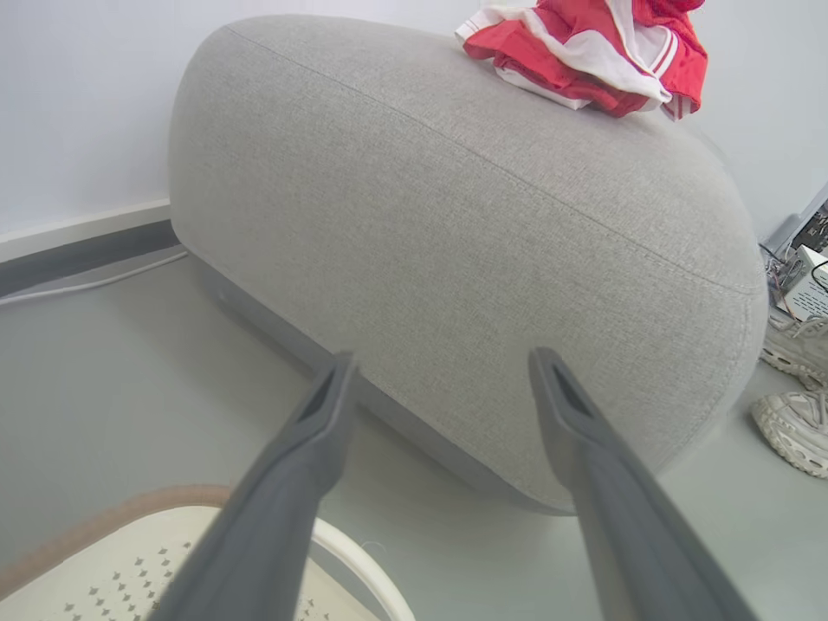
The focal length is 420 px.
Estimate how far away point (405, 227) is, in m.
0.303
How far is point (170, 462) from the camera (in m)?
0.384
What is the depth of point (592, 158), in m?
0.304
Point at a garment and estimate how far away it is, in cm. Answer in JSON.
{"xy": [611, 53], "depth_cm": 33.7}
